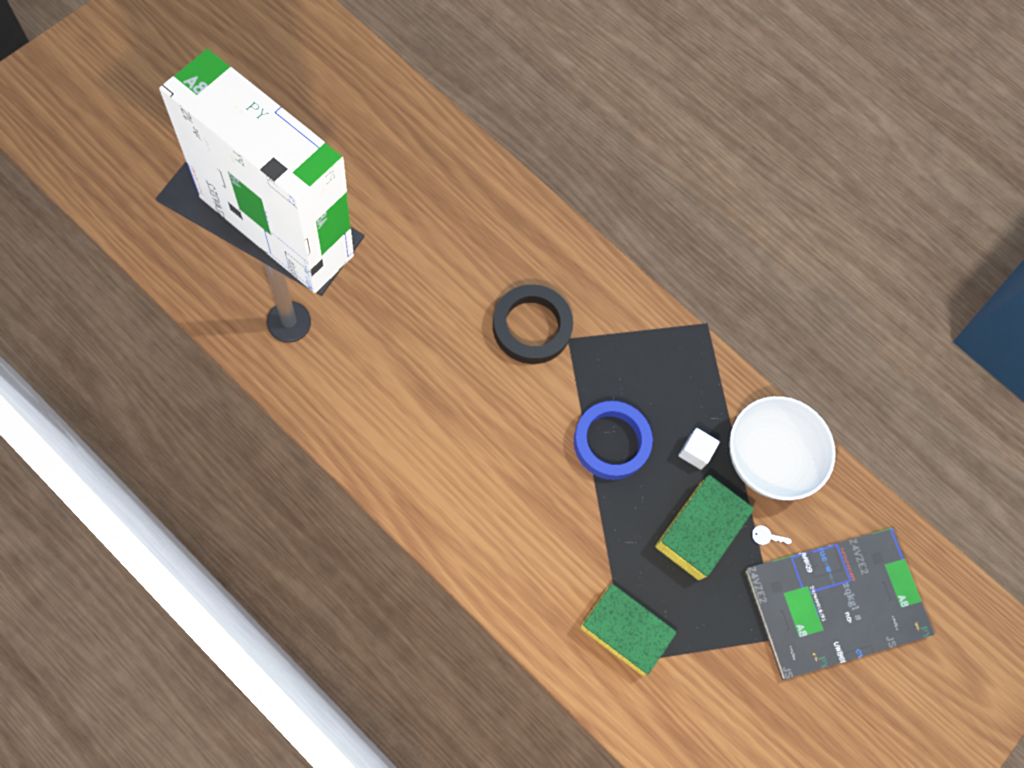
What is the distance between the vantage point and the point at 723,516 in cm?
136.2

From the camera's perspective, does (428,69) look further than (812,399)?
Yes

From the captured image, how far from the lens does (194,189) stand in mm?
1153

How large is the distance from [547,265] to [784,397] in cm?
38.3

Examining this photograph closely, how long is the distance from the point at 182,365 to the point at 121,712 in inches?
28.36

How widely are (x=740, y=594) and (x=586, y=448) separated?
0.279 meters

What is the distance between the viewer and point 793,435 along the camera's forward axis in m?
1.440

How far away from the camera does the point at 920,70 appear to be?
8.900ft

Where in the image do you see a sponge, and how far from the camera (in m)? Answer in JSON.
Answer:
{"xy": [704, 528], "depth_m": 1.354}

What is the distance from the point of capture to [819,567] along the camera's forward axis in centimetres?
137.9

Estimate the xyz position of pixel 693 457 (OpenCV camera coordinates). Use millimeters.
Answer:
(245, 99, 1399)

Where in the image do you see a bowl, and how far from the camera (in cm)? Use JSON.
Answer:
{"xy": [782, 448], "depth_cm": 144.0}

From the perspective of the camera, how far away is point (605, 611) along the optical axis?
1316 mm

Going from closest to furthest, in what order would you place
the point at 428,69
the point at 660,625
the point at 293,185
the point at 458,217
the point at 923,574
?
the point at 293,185, the point at 660,625, the point at 923,574, the point at 458,217, the point at 428,69

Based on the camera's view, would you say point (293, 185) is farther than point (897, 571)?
No

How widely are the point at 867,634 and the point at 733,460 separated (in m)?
0.284

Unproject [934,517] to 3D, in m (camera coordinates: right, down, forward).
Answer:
(0.938, 0.296, 2.306)

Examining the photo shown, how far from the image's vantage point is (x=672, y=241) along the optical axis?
8.116ft

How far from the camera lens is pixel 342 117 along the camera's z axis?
155.3 cm
